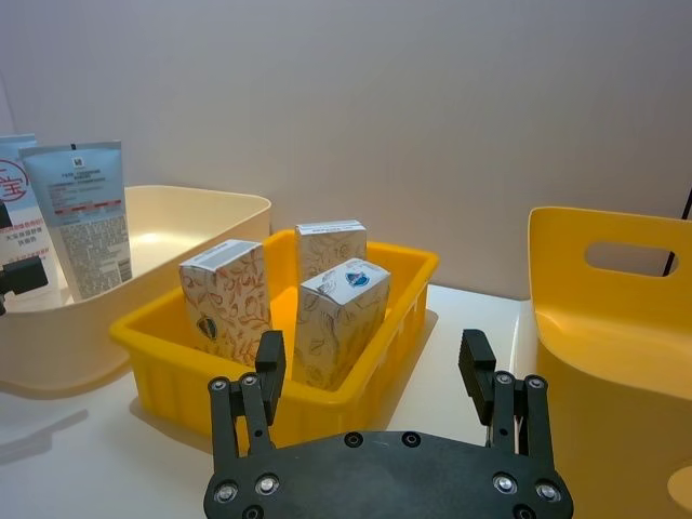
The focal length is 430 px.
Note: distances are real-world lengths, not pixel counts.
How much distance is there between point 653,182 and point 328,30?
1.205ft

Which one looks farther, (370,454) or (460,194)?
(460,194)

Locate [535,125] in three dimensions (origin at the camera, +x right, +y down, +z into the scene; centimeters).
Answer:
(18.8, -13.4, 42.3)

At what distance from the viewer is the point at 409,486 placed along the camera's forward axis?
0.106m

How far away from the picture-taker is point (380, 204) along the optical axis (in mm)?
519

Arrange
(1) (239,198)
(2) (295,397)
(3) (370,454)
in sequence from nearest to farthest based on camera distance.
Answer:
(3) (370,454) → (2) (295,397) → (1) (239,198)

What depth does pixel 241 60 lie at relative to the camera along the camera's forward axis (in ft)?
1.706

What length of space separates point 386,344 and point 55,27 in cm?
69.2

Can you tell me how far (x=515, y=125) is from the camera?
430 millimetres

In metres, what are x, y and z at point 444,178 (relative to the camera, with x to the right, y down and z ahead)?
(0.109, -0.090, 0.477)

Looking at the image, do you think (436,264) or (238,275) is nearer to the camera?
(238,275)

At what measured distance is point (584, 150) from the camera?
16.31 inches

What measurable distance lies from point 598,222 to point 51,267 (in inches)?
21.55

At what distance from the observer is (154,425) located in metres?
0.300

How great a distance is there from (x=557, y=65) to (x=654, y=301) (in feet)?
0.815

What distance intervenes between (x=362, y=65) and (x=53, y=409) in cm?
43.1

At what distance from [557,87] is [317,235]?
0.890 feet

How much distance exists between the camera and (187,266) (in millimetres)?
307

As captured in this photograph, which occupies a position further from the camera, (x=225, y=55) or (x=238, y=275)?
(x=225, y=55)

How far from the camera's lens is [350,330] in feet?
0.913

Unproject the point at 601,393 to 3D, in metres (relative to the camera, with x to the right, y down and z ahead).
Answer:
(0.108, 0.057, 0.178)

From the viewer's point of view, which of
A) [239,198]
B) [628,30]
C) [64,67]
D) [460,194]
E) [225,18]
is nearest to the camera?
[628,30]

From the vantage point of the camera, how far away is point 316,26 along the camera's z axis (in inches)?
18.53
